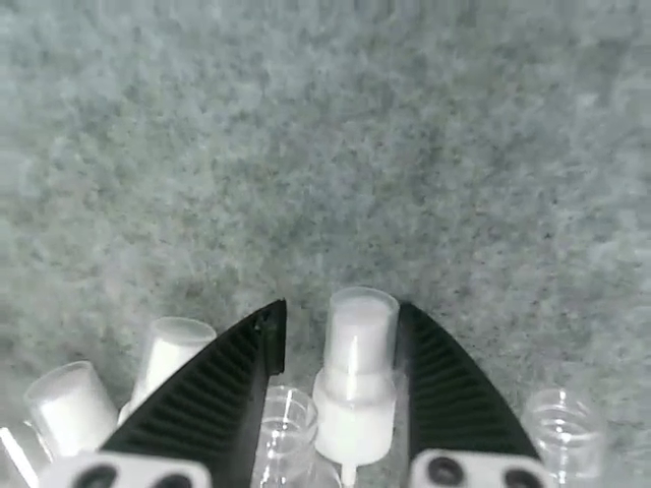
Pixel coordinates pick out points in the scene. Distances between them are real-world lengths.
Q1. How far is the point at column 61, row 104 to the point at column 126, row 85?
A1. 18 mm

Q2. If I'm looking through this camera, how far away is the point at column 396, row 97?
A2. 110 mm

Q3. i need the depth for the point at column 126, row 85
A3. 112 mm

